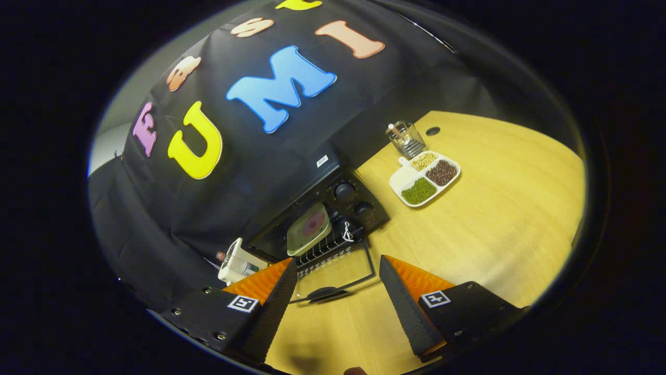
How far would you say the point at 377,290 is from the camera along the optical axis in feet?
0.82

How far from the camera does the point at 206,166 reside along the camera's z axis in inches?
20.87

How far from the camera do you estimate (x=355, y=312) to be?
235mm

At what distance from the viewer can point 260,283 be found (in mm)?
92

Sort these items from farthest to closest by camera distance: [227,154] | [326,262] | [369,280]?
[227,154], [326,262], [369,280]

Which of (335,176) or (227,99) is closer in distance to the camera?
(335,176)

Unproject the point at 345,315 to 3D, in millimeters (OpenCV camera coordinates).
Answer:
(21, 278, 239)

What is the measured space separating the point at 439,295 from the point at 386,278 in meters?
0.06

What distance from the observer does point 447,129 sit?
43.6 cm

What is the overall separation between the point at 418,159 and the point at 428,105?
0.36m

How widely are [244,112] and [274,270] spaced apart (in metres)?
0.59

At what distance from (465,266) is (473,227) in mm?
79

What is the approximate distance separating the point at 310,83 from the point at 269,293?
598 mm

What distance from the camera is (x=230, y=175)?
582 mm

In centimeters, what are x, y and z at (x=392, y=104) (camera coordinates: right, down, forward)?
(21.4, -36.5, 51.9)

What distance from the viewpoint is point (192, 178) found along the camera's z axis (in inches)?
21.71

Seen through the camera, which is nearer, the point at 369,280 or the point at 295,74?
the point at 369,280

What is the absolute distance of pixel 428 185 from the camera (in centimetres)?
34.0

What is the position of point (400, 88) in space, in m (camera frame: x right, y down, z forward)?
(0.247, -0.436, 0.479)

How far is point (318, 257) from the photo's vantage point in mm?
360

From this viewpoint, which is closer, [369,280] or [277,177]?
[369,280]

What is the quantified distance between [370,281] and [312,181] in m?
0.25

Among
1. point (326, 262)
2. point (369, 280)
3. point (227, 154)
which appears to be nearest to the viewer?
point (369, 280)
